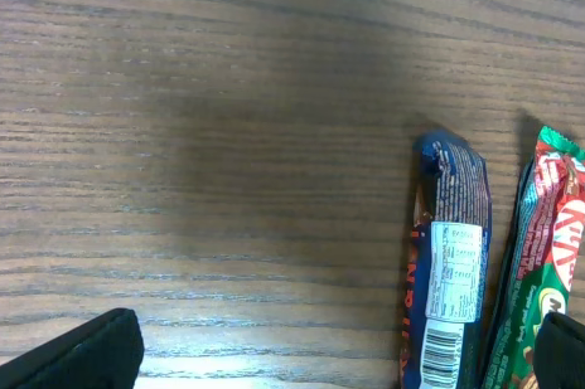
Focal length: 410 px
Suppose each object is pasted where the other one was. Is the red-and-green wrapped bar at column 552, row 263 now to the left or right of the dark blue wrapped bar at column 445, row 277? Left
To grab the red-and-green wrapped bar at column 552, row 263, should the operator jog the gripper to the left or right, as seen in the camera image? Right
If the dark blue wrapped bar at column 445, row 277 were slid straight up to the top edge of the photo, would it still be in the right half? Yes
